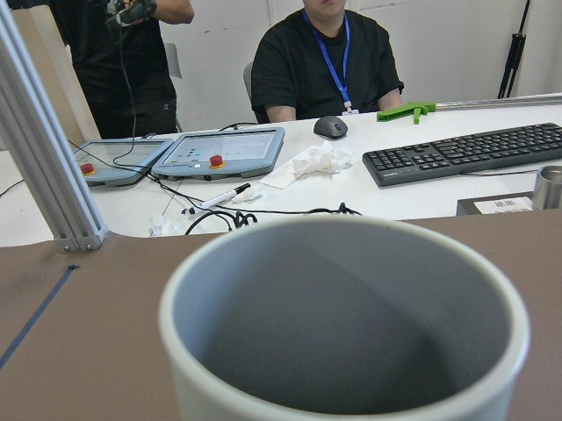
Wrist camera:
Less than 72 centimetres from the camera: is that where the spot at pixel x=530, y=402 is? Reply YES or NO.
YES
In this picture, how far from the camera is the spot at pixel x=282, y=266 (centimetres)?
13.9
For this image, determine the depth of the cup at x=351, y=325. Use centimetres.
14.7
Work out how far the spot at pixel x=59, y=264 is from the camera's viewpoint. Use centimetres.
55.5
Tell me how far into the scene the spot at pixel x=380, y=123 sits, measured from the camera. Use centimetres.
108.6
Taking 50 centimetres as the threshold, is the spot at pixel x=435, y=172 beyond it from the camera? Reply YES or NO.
YES
